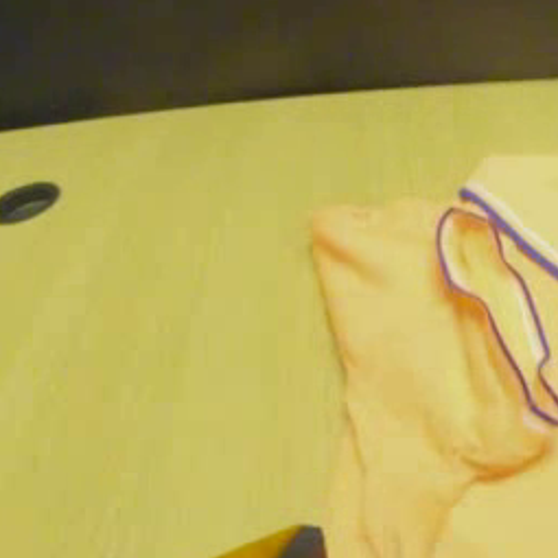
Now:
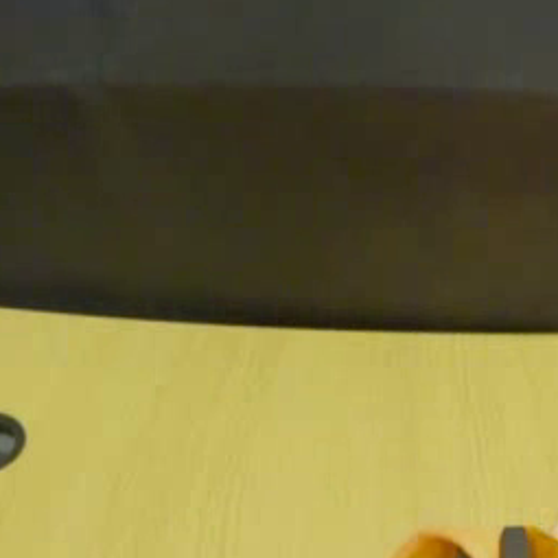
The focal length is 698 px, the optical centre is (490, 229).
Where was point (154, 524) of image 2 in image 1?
[161, 222]
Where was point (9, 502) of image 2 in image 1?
[41, 236]
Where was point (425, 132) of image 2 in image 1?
out of view
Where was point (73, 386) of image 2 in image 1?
[94, 157]
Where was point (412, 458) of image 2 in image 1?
[361, 163]
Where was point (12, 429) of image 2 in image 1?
[46, 192]
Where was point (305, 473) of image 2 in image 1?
[278, 179]
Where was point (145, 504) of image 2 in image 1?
[154, 212]
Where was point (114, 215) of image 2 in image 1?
[123, 33]
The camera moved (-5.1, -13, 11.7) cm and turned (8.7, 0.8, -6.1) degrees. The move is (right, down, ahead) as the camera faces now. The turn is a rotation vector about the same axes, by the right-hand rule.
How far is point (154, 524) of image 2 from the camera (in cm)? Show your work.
In image 1: (161, 222)
Lens distortion: too large to triangulate
Estimated depth ≈ 28.6 cm
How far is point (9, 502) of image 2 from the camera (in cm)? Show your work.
In image 1: (41, 236)
Lens distortion: too large to triangulate
Estimated depth ≈ 27.4 cm
